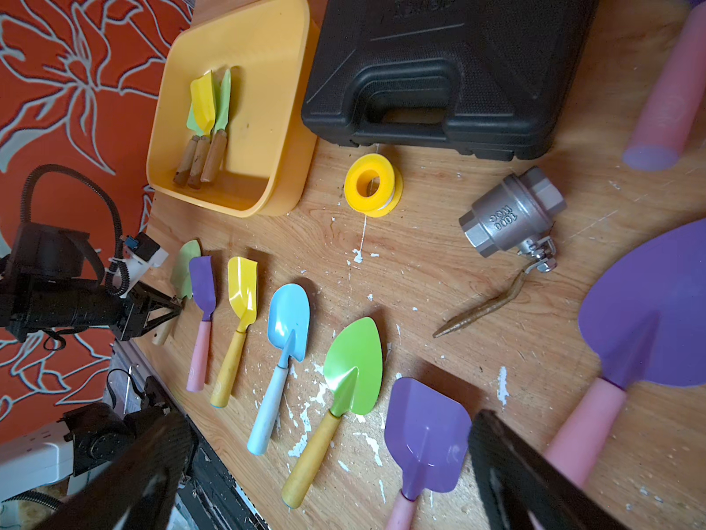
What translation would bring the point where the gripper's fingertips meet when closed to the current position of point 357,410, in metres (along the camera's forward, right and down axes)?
(0.227, 0.010, 0.097)

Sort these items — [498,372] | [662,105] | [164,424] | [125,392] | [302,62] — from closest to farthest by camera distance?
1. [164,424]
2. [662,105]
3. [498,372]
4. [302,62]
5. [125,392]

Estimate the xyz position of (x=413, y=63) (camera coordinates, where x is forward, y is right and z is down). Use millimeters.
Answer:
(250, 50, -157)

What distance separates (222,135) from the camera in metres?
0.475

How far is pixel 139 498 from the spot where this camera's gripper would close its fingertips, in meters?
0.053

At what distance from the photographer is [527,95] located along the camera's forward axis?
0.206 metres

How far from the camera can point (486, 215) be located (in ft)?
0.766

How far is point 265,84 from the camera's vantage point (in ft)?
1.466

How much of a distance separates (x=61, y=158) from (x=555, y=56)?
0.780 m

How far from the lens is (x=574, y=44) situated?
20.2 cm

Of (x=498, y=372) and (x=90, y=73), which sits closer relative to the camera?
(x=498, y=372)

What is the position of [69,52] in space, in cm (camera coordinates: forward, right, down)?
(50.0, -52.7, -36.7)

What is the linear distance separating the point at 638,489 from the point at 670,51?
276mm

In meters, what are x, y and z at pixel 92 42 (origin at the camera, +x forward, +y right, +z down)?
(0.521, -0.503, -0.398)

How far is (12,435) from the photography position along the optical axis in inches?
23.29

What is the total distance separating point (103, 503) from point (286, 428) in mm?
355

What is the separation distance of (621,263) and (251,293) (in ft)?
1.261

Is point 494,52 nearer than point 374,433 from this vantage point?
Yes

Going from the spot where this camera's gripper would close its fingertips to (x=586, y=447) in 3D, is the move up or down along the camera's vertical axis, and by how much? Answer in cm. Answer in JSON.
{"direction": "down", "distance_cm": 6.2}

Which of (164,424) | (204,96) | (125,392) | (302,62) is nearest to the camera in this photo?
(164,424)

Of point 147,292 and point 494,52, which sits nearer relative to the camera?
point 494,52

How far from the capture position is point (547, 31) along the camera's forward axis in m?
0.202

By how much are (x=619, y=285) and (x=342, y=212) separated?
0.251 meters

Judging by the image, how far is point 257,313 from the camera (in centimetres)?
42.5

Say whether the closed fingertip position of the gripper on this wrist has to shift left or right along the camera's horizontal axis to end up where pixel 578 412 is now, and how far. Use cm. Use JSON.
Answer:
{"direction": "right", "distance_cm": 16.1}

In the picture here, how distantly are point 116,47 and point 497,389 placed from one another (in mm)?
834

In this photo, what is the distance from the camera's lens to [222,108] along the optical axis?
0.493 m
